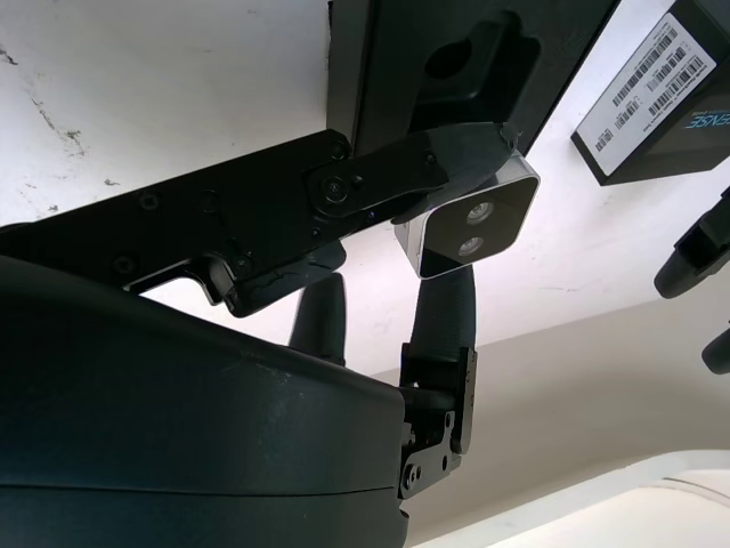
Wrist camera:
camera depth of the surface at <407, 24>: 0.129 m
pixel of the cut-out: <479, 63>
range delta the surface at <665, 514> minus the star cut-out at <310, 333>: no star cut-out in view
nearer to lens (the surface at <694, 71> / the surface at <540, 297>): the surface at <694, 71>
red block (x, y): not in frame
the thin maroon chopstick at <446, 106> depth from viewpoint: thin maroon chopstick not visible
